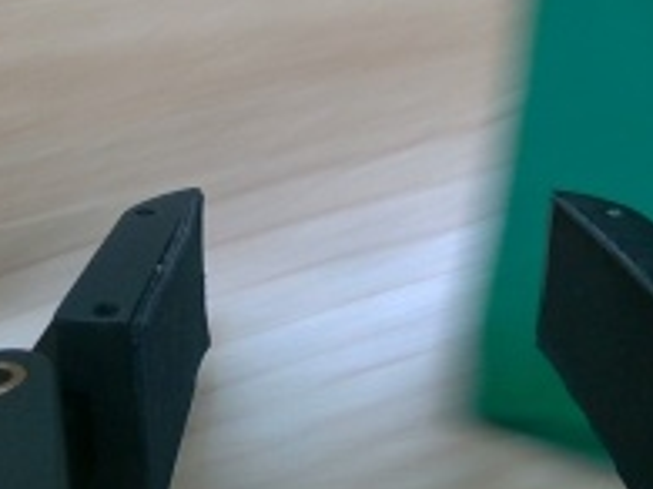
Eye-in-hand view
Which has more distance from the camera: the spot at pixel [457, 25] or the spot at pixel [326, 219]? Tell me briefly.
Looks like the spot at pixel [457, 25].

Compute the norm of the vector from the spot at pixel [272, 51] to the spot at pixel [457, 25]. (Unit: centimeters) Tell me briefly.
Somewhere around 4.1 centimetres.

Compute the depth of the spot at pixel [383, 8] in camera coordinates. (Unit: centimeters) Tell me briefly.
Depth: 15.6 centimetres.

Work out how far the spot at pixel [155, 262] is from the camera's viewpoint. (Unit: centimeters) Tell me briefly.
Looks like 7.9 centimetres.

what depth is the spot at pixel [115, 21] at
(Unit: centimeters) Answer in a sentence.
It's 14.8 centimetres away.

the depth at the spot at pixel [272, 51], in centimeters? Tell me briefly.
About 14.8 centimetres from the camera.

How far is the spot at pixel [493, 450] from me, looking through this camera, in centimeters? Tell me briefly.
Roughly 11.8 centimetres.

